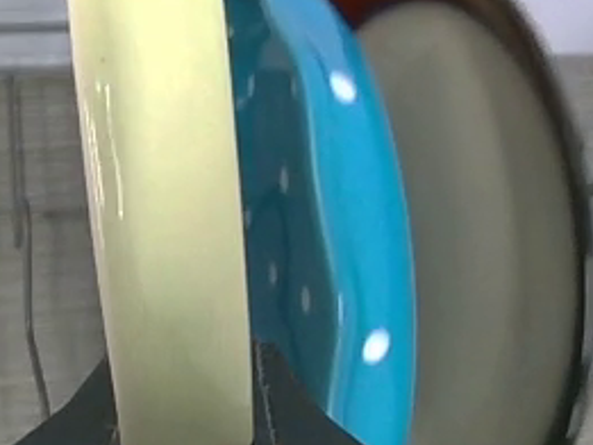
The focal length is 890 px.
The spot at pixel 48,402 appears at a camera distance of 34.7 cm.
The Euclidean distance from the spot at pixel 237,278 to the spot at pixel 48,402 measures 28.4 cm.
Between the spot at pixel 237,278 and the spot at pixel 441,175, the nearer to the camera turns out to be the spot at pixel 237,278.
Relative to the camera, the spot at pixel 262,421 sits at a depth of 10.5 cm.
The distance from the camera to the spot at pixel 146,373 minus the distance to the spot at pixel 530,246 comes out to -14.0 cm.
